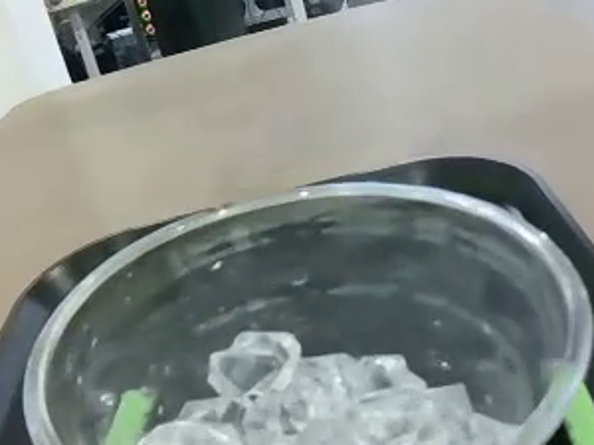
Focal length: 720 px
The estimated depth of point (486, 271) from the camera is 6.0 inches.
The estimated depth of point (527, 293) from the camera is 5.6 inches.
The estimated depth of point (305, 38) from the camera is 27.3 inches.
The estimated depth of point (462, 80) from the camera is 19.5 inches.
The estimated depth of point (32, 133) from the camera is 25.3 inches.
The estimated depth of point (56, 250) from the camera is 16.4 inches.
